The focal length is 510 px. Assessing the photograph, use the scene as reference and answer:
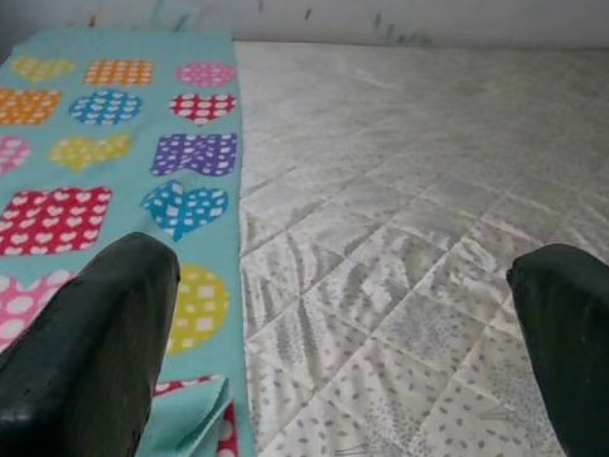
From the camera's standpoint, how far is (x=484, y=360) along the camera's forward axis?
1.788 ft

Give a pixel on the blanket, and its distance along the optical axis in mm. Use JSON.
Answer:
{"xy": [90, 172], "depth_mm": 765}

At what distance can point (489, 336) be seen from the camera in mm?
573

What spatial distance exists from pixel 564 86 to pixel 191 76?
0.886 metres

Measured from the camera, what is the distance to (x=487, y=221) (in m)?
0.750

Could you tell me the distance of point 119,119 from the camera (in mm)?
903

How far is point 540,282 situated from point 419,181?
752mm

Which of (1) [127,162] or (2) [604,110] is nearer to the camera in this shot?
(1) [127,162]

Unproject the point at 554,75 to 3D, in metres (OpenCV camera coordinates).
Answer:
(0.636, -0.390, 1.290)

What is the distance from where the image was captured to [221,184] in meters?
0.769

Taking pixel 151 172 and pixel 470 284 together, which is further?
pixel 151 172

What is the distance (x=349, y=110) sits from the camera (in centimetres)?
102.2

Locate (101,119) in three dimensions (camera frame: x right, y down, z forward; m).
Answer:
(-0.358, -0.193, 0.897)

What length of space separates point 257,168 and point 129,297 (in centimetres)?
75.6

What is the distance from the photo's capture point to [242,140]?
2.923 ft

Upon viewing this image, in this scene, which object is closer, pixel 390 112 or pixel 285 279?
pixel 285 279

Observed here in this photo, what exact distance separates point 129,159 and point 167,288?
2.493 ft

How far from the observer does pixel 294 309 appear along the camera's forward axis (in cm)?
58.4
